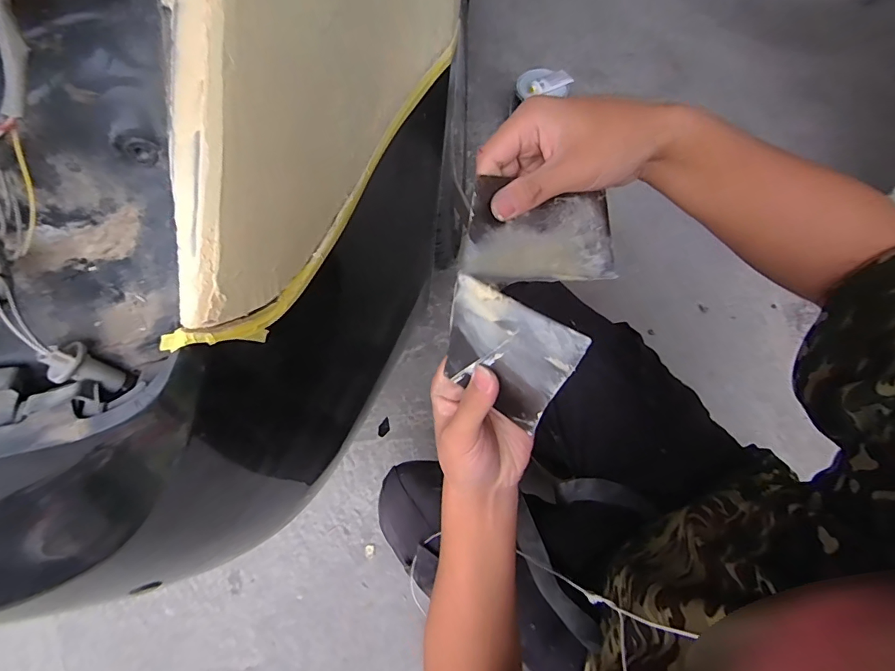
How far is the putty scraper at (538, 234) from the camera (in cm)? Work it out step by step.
Opposite edges: (459, 258), (614, 259)
Real size ≈ 11.3 cm
Size in the image = √((614 - 459)² + (259 - 258)²) = 155 px
Focal length ≈ 440 px
Depth = focal length × real size / size in the image = 440 × 11.3 / 155 = 32.1 cm
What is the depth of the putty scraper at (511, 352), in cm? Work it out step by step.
Opposite edges: (456, 278), (589, 347)
Real size ≈ 9.1 cm
Size in the image = √((589 - 456)² + (347 - 278)²) = 150 px
Depth = focal length × real size / size in the image = 440 × 9.1 / 150 = 26.7 cm
